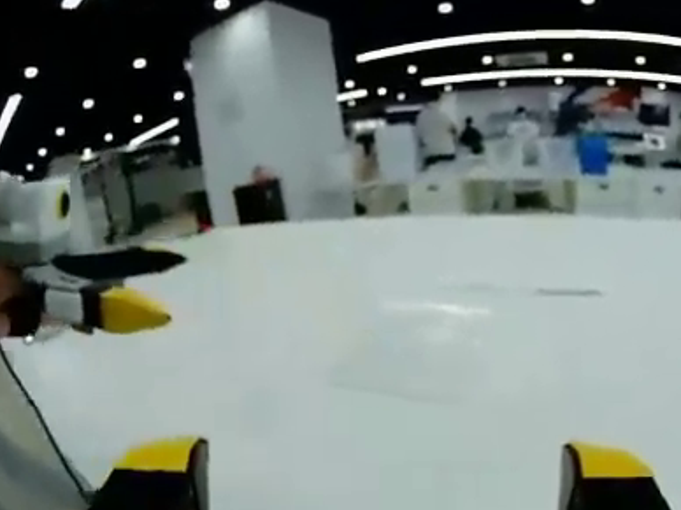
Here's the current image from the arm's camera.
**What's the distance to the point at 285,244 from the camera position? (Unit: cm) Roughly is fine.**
About 116 centimetres

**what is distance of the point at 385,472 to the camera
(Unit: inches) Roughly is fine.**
About 11 inches

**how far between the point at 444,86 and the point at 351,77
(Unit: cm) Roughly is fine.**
About 133 centimetres

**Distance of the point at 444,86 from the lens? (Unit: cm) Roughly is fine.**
About 471 centimetres

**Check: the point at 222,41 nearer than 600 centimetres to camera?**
Yep

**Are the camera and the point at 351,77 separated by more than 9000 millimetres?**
Nope

